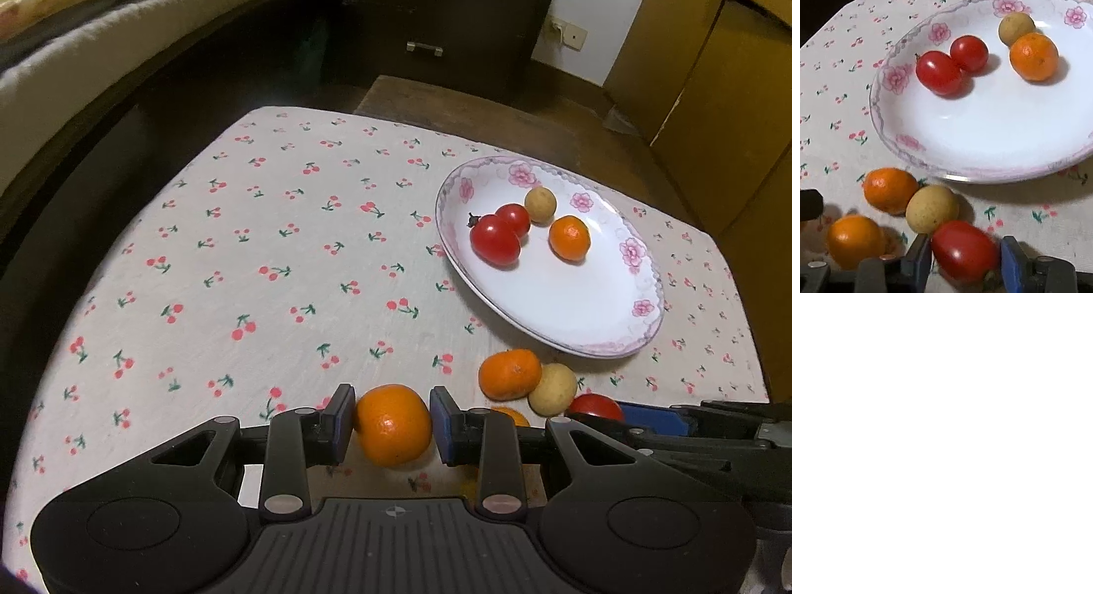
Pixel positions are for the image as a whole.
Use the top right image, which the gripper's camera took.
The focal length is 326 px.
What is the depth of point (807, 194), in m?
0.176
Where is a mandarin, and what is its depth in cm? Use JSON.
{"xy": [891, 190], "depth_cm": 18.3}
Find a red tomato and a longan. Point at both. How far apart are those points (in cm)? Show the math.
Red tomato: pixel (966, 251), depth ~ 13.5 cm
Longan: pixel (933, 209), depth ~ 17.4 cm
Gap in the image plane ~ 2.2 cm
Depth gap = 17.4 - 13.5 = 3.9 cm
Straight-line distance = sqrt(gap in the image plane**2 + depth gap**2) = sqrt(2.2**2 + 3.9**2) = 4.5 cm
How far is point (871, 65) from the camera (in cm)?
30.2
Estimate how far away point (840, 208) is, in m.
0.218
